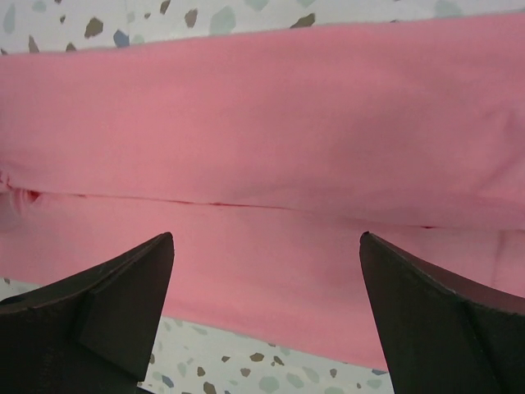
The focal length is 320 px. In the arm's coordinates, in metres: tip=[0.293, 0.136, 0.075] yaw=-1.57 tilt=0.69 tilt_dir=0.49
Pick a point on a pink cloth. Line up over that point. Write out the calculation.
Pink cloth: pixel (343, 131)
Where the gripper would land: (304, 203)
Gap right in the image: about 0.023 m
Gap up in the image: about 0.046 m
Image right, in the arm's axes = (cos(yaw), sin(yaw)) = (cos(-1.57), sin(-1.57)) = (0.001, -1.000)
Image up, in the arm's axes = (-sin(yaw), cos(yaw)) = (1.000, 0.001)
Move = gap right * image right + gap up * image up = 0.023 * (0.001, -1.000) + 0.046 * (1.000, 0.001) = (0.046, -0.023) m
Target = tip + move = (0.293, 0.136) + (0.046, -0.023) = (0.339, 0.113) m
Distance to move = sqrt(0.046^2 + (-0.023)^2) = 0.051 m
Lined up before the move (within 0.02 m)? 0.051 >= 0.02, so no
